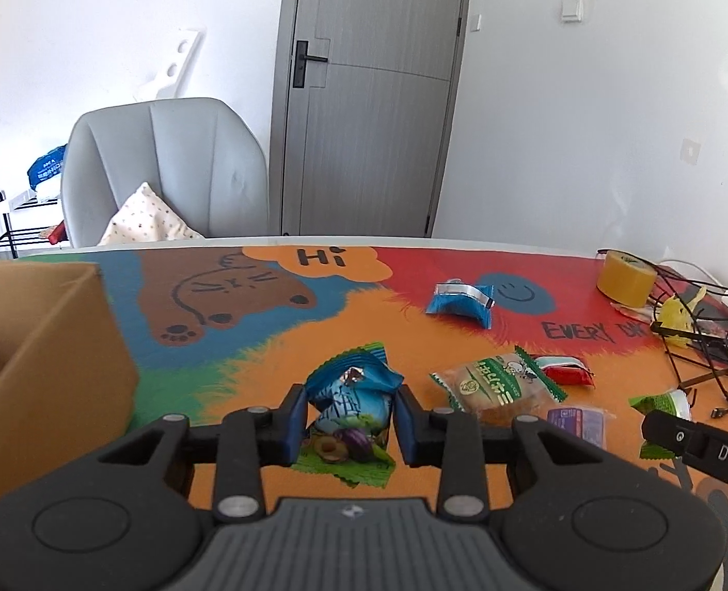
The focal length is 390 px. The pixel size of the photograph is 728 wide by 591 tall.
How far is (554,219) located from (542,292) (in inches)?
32.08

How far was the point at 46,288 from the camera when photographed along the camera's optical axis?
0.16 meters

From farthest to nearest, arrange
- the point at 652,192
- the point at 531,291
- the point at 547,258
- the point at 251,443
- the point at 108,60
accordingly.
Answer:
the point at 108,60 > the point at 652,192 > the point at 547,258 > the point at 531,291 > the point at 251,443

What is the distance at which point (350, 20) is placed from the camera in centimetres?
142.6

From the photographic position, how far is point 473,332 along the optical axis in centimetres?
33.1

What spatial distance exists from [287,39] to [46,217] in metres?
1.50

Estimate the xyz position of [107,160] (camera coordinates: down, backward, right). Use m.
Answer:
(-0.278, -0.621, -0.517)

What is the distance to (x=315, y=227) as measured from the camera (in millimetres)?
1935

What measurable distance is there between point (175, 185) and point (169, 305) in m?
0.57

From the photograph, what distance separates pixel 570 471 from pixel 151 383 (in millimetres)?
251

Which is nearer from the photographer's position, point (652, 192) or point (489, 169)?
point (652, 192)

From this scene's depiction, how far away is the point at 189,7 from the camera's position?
1.23 metres

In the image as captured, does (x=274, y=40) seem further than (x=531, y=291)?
Yes

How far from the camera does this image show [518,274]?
449 mm

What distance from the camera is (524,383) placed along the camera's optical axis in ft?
0.75

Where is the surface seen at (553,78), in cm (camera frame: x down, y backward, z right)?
(-71.1, -100.6, 62.4)

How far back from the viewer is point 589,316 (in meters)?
0.38

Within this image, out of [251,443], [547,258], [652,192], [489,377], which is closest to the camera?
[251,443]

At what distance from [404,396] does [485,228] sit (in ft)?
4.91

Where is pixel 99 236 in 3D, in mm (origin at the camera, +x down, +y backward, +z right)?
(-117, -611, -509)

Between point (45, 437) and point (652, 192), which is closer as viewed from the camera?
point (45, 437)

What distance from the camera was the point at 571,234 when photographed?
1018 mm

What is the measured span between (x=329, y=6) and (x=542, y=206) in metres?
1.26
